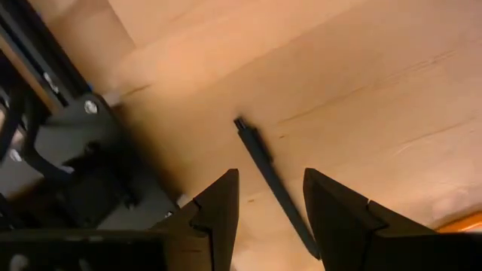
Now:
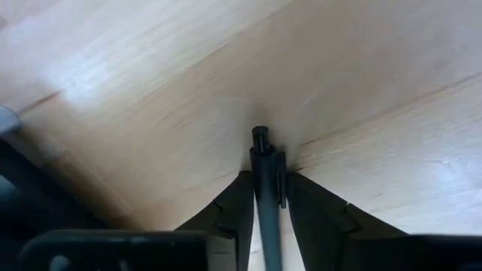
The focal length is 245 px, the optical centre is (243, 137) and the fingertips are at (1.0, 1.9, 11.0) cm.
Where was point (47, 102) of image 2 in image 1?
[140, 91]
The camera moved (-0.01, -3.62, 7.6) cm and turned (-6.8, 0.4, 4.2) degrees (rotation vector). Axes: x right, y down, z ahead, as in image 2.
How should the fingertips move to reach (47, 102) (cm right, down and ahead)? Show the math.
In image 1: (140, 91)
Lens distortion: small
Without the rotation = (140, 91) rotated by (6.8, -0.4, -4.2) degrees = (131, 68)
Parallax in x = 131 - 47 = 84 px
Pixels from centre = 131 - 243 = -112 px
Depth = (focal length · move right - pixels from centre · move ahead) / parallax = (245 · (-0.01) - (-112) · 7.6) / 84 = (-2.45 - (-851.2)) / 84 = 848.75 / 84 = 10.1 cm
Right of the camera = (x - centre x) · depth / focal length = (47 - 243) · 10.1 / 245 = -8.1 cm
Down from the camera = (y - centre y) · depth / focal length = (102 - 137) · 10.1 / 245 = -1.4 cm
Offset = (right, down, depth) - fingertips = (-8.1, -1.4, 10.1) - (1.0, 1.9, 11.0) = (-9.1, -3.3, -0.9) cm
If I closed now, would that point be between the fingertips? no
